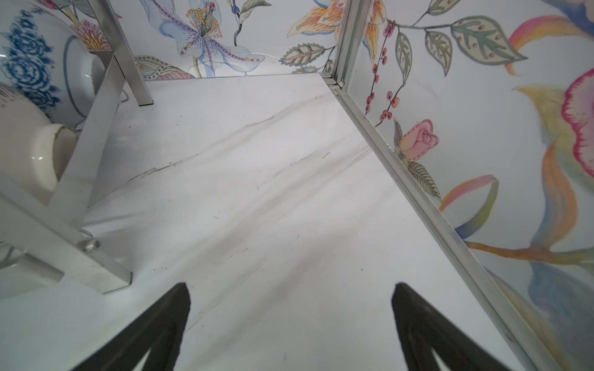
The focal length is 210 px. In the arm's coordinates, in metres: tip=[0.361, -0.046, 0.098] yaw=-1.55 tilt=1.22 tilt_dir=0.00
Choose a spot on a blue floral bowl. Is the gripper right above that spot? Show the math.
Blue floral bowl: pixel (48, 66)
Spot straight below the gripper: (279, 330)
Offset right in the image ≈ -0.214 m
Offset up in the image ≈ 0.164 m
Image right, in the arm's axes = (cos(yaw), sin(yaw)) = (cos(-1.55), sin(-1.55)) = (0.021, -1.000)
Image up, in the arm's axes = (-sin(yaw), cos(yaw)) = (1.000, 0.021)
Move = offset right · image right + offset up · image up = -0.214 · (0.021, -1.000) + 0.164 · (1.000, 0.021) = (0.160, 0.217) m
Target = tip + move = (0.361, -0.046) + (0.160, 0.217) = (0.521, 0.171) m
Length of the move = √(0.160² + 0.217²) = 0.270 m
Lined up (within 0.02 m)? 0.270 ≥ 0.02, so no
